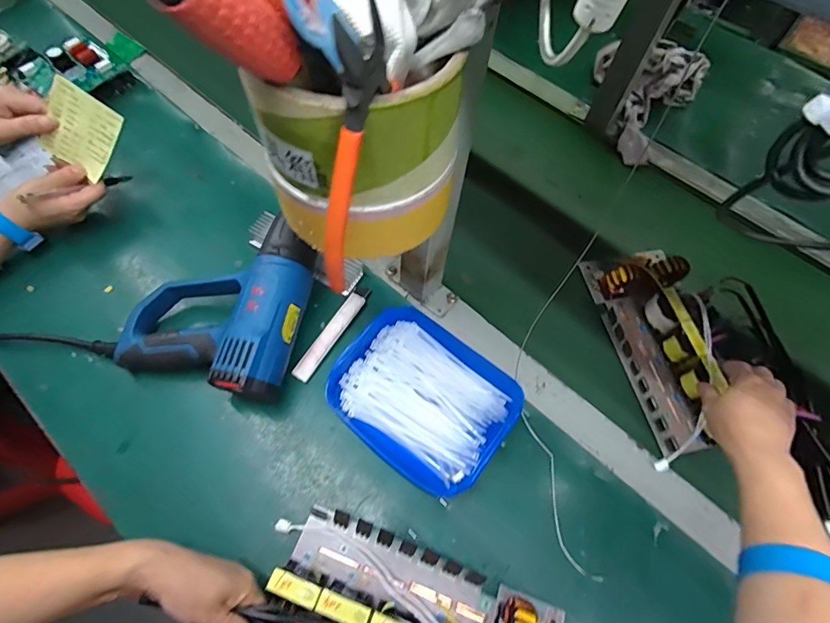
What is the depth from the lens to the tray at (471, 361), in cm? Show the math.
Edge pixels: (347, 347), (494, 454)
True size across the view ≈ 20.7 cm
Apparent size = √((494 - 347)² + (454 - 347)²) = 182 px
Focal length ≈ 440 px
Depth = focal length × true size / apparent size = 440 × 20.7 / 182 = 50.0 cm
